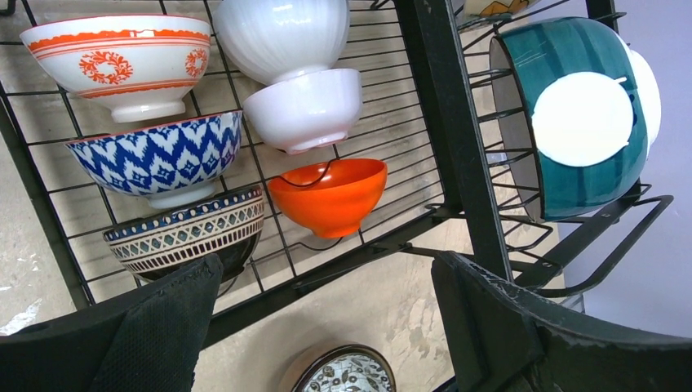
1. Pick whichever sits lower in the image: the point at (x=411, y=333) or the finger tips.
The point at (x=411, y=333).
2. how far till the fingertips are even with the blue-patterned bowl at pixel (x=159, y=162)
78mm.
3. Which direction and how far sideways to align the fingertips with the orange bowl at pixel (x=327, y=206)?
Left 11mm.
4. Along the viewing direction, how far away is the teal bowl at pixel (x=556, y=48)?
159mm.
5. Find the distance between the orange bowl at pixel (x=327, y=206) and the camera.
288mm.
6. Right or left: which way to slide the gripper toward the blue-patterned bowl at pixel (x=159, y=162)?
Left.
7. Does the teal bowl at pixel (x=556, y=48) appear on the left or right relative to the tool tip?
Right.
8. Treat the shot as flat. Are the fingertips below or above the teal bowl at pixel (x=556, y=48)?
Below.
